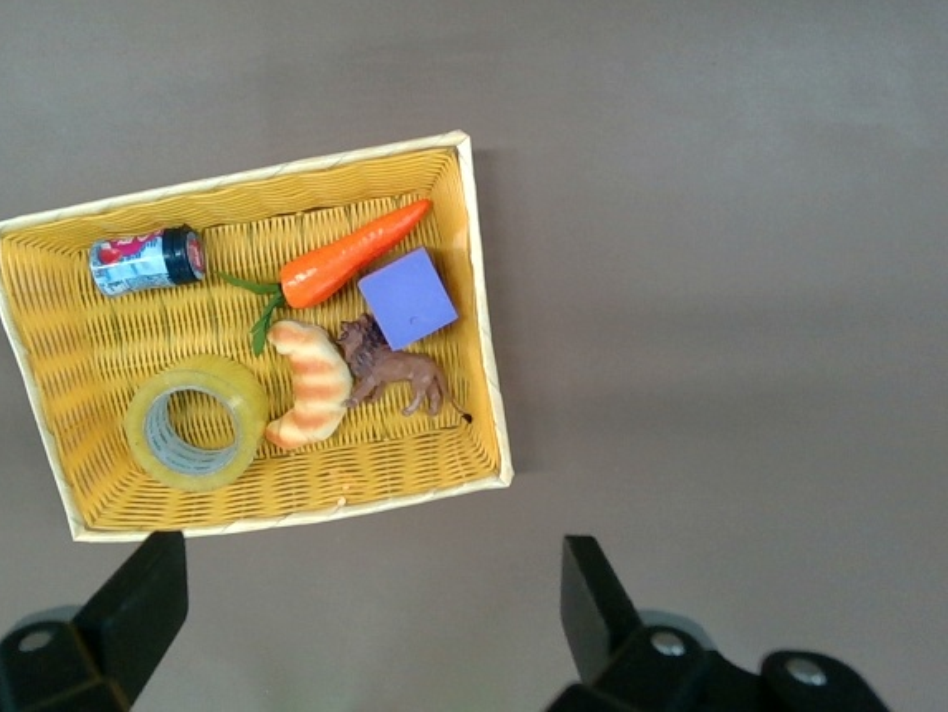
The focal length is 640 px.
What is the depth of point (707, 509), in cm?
60.6
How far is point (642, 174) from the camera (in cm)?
55.0
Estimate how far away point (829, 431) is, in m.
0.591
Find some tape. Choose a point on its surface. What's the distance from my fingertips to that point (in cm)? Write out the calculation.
Where the fingertips would meet: at (380, 550), depth ≈ 16.4 cm
Tape: at (189, 467), depth ≈ 55.4 cm
Ahead = object depth − fingertip depth = 55.4 − 16.4 = 39.0 cm
Right of the fingertips ≈ -19.2 cm
Down from the fingertips ≈ 7.1 cm
Straight-line distance = √(ahead² + right² + down²) = √(39.0² + (-19.2)² + 7.1²) = 44.0 cm
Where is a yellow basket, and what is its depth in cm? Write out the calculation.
Location: (85, 346)
Edges: (29, 394), (486, 309)
Span in the image = √((486 − 29)² + (394 − 309)²) = 465 px
True span ≈ 38.1 cm
Distance from the camera = focal length × true span ÷ span in the image = 640 × 38.1 ÷ 465 = 52.4 cm
